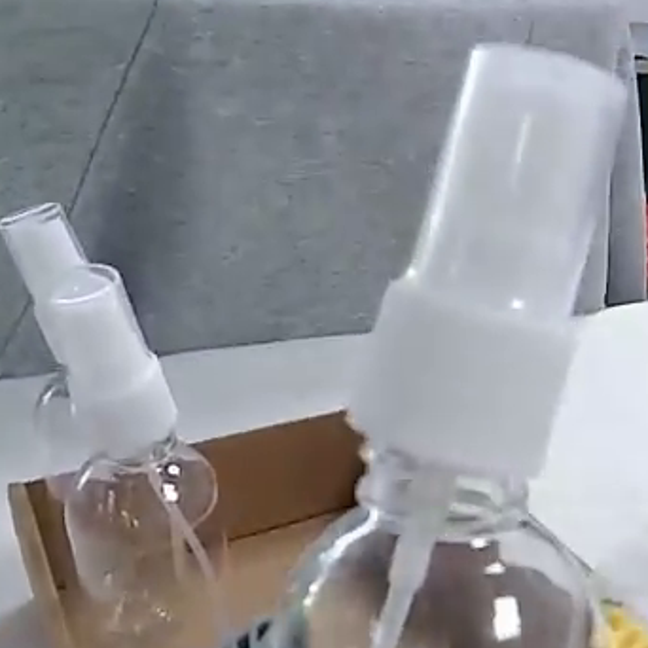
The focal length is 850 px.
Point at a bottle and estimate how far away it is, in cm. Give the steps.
Position in the image: (148, 540)
Opposite edges: (66, 502), (211, 466)
Size in the image = sqrt((211 - 66)^2 + (502 - 466)^2) = 149 px
Actual size ≈ 4.2 cm
Distance from the camera = focal length * actual size / size in the image = 850 * 4.2 / 149 = 24.0 cm
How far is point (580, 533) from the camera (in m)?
0.381
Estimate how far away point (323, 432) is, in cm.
36.0
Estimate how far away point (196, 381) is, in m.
0.502
